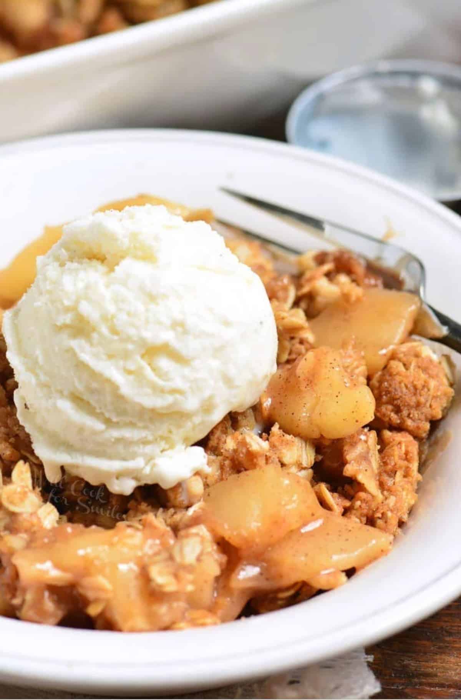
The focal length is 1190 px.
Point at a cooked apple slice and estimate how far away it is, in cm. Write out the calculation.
Location: (323, 549)
Opposite edges: (264, 565), (389, 535)
Size in the image = sqrt((389 - 264)^2 + (565 - 535)^2) = 129 px
True size: about 2.3 cm
Distance from the camera = focal length * true size / size in the image = 1190 * 2.3 / 129 = 21.2 cm
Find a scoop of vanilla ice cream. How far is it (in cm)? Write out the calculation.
Location: (137, 348)
Opposite edges: (55, 480), (202, 222)
Size in the image = sqrt((202 - 55)^2 + (480 - 222)^2) = 297 px
True size: about 5.6 cm
Distance from the camera = focal length * true size / size in the image = 1190 * 5.6 / 297 = 22.4 cm
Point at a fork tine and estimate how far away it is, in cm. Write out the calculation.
Location: (348, 241)
Opposite edges: (222, 187), (424, 274)
Size in the image = sqrt((424 - 222)^2 + (274 - 187)^2) = 220 px
True size: about 5.3 cm
Distance from the camera = focal length * true size / size in the image = 1190 * 5.3 / 220 = 28.7 cm
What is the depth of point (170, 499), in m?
0.222
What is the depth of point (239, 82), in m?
0.351
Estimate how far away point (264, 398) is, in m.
0.239
